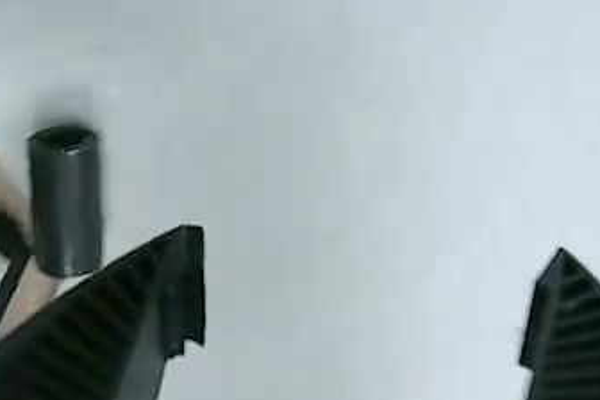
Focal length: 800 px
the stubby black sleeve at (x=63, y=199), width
The physical width of the stubby black sleeve at (x=63, y=199) comes out to 0.6 in.
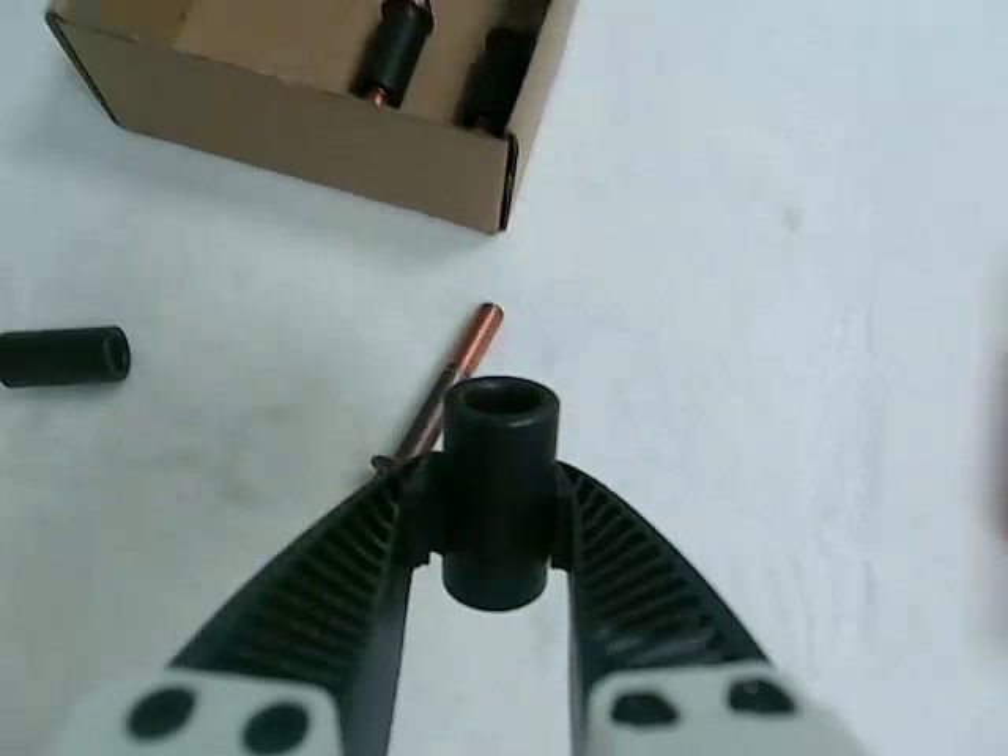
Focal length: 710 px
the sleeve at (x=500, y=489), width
The physical width of the sleeve at (x=500, y=489) comes out to 0.8 in.
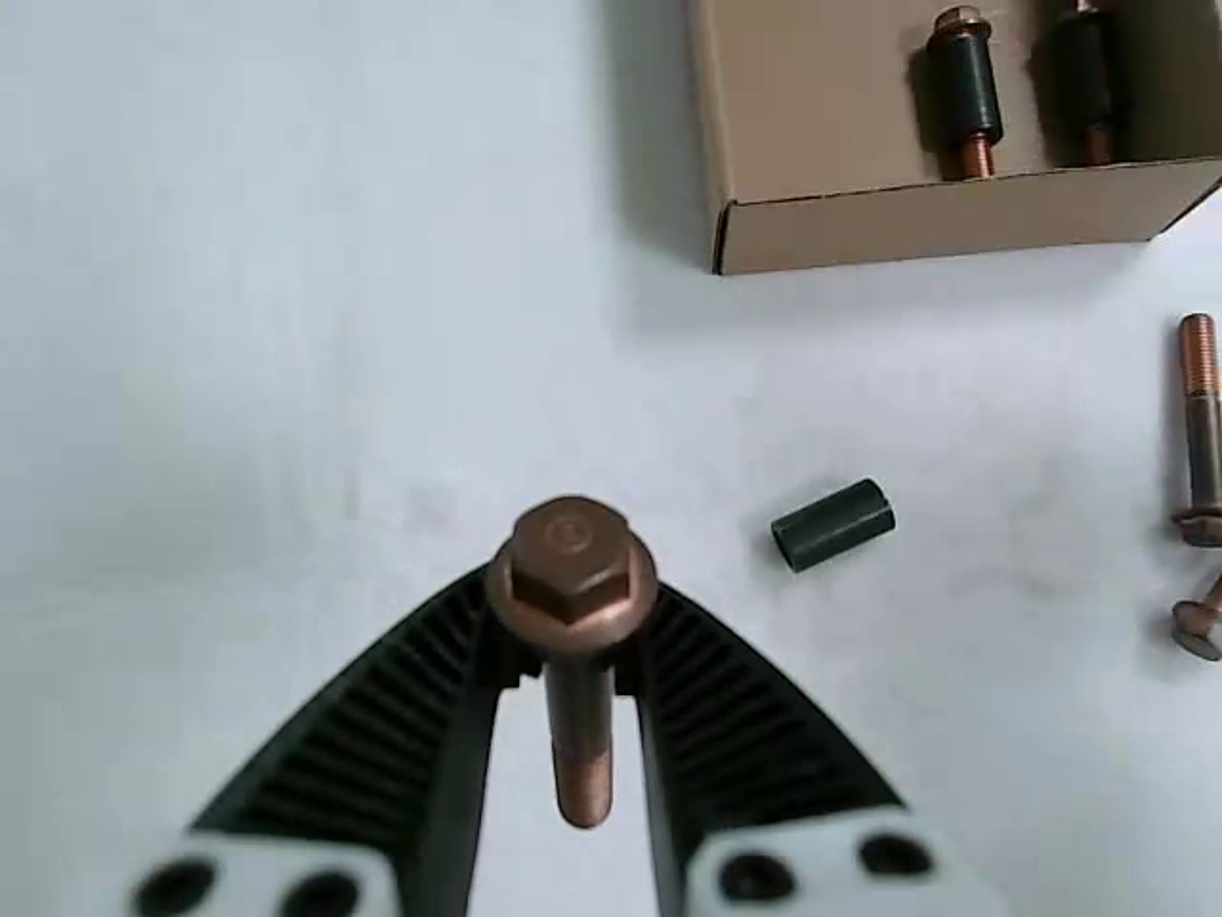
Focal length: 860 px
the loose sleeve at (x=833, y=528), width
The physical width of the loose sleeve at (x=833, y=528) comes out to 0.7 in.
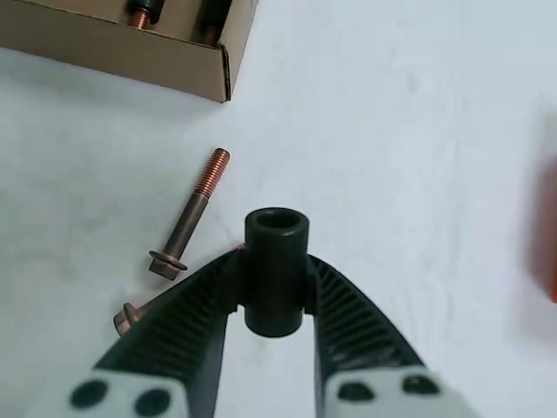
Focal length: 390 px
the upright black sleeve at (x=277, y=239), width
The physical width of the upright black sleeve at (x=277, y=239) comes out to 0.8 in.
